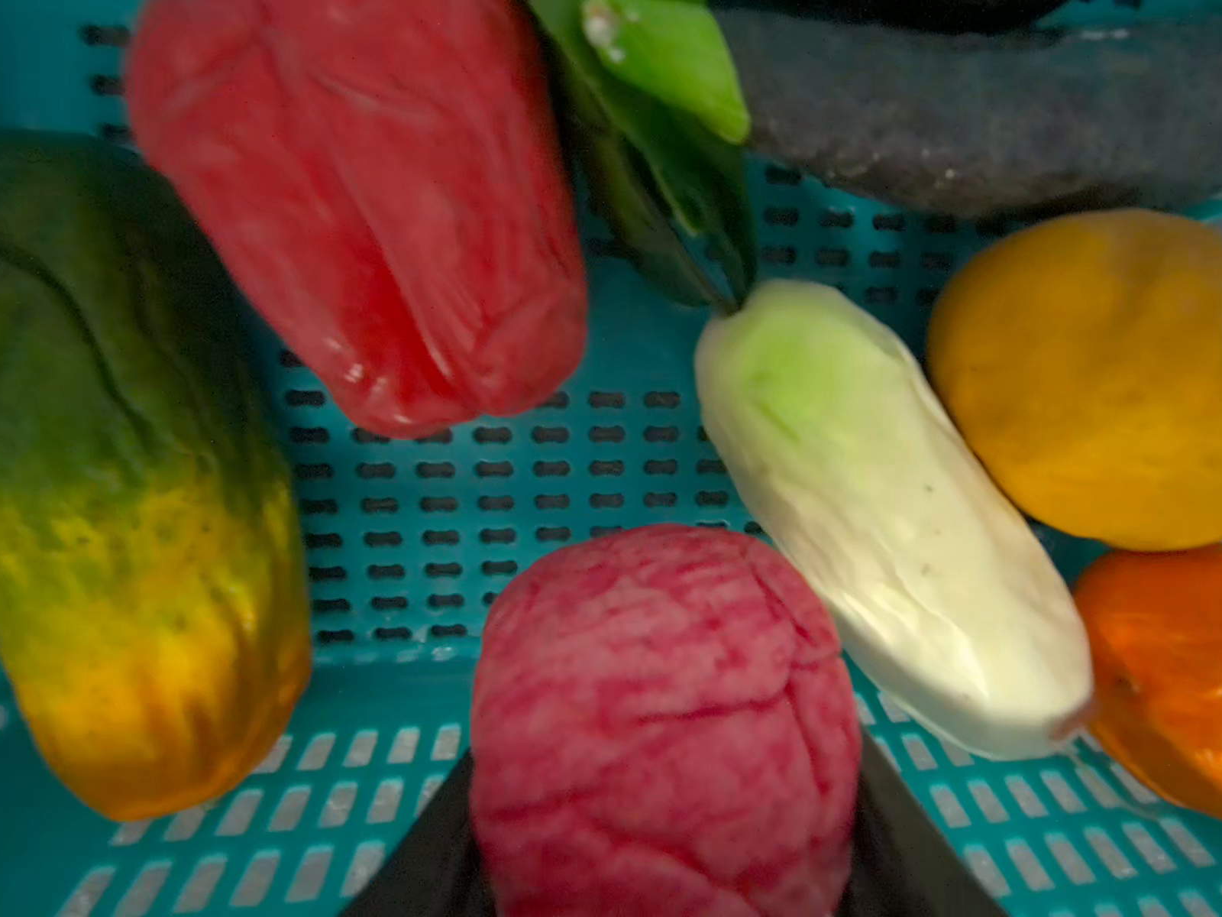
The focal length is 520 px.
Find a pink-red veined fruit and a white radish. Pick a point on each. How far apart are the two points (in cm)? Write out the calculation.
Pink-red veined fruit: pixel (663, 636), depth ≈ 7.0 cm
White radish: pixel (887, 516), depth ≈ 10.5 cm
Difference in the image plane ≈ 4.7 cm
Depth difference = 10.5 - 7.0 = 3.5 cm
Distance = √(difference in the image plane² + depth difference²) = √(4.7² + 3.5²) = 5.9 cm
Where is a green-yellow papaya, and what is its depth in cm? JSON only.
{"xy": [99, 476], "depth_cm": 8.7}
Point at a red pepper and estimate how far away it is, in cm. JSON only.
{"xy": [353, 205], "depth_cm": 7.6}
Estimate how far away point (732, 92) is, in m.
0.083
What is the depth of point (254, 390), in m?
0.114
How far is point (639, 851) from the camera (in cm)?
6.1
